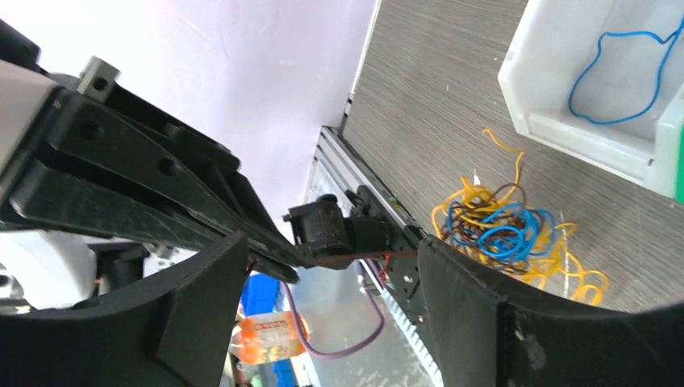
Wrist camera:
Please report the left/right offset of the white bin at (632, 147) from the gripper. (Unit: inches) A rough figure will do.
That's 7 inches to the right.
How far does the TCP still need to travel forward to reach the level of the white bin? (Unit: inches) A rough figure will do.
Around 3 inches forward.
